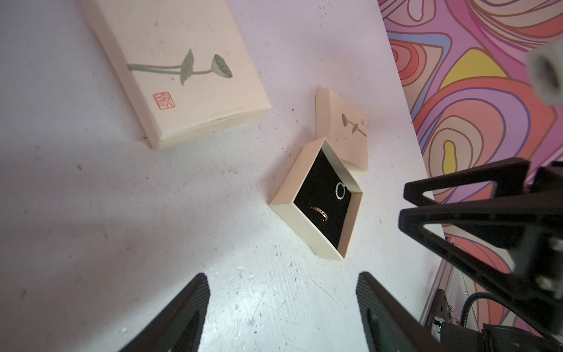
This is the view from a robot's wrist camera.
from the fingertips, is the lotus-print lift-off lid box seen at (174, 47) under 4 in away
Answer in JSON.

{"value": false}

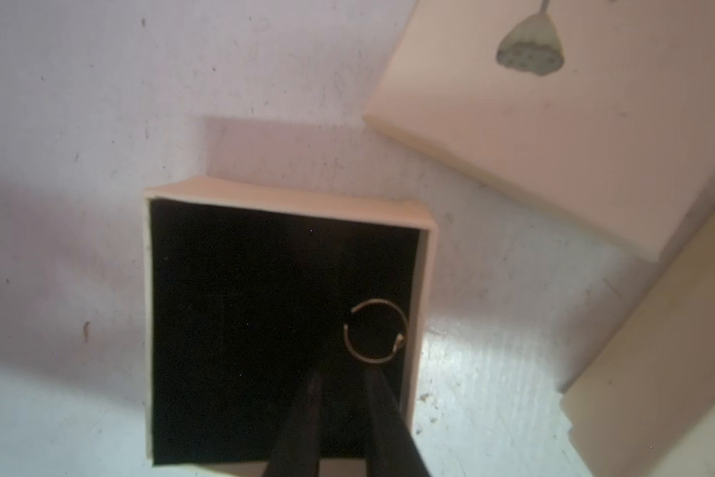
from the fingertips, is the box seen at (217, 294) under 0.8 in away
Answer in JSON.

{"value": false}

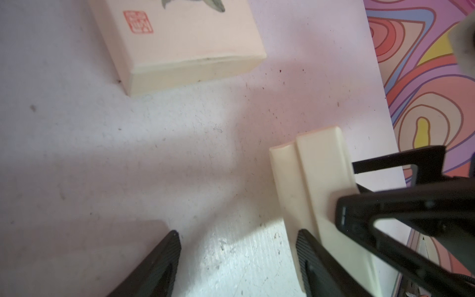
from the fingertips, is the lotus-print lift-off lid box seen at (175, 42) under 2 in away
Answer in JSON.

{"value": false}

